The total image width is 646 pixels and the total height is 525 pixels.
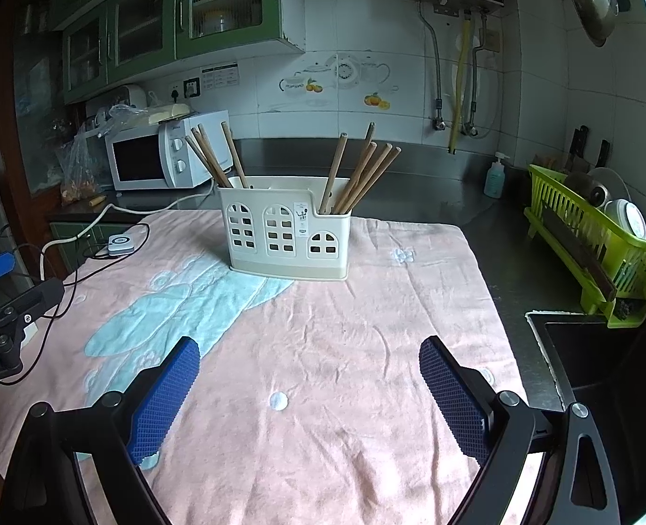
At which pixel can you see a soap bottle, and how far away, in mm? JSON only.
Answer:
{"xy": [493, 177], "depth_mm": 863}

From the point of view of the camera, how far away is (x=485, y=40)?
726mm

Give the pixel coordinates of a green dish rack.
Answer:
(600,241)

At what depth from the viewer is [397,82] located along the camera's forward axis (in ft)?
3.023

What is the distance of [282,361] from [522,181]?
0.967 m

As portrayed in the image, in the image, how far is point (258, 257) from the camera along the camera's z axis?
44.3cm

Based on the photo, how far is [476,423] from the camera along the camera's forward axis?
64 mm

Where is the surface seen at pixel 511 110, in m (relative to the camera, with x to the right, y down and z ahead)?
(0.702, -0.551, 0.792)

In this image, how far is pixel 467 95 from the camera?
0.868m

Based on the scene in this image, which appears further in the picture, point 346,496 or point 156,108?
point 156,108

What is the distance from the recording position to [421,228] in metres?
0.604

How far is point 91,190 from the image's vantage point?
0.946 meters

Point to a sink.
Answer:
[600,364]

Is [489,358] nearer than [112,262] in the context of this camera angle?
Yes

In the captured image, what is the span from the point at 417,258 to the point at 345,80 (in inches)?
32.36

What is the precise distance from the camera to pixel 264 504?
0.574ft

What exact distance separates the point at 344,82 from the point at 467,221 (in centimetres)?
69.6

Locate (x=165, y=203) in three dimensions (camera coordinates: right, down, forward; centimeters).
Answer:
(-49.3, -18.7, 80.8)

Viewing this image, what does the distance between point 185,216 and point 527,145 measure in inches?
44.66
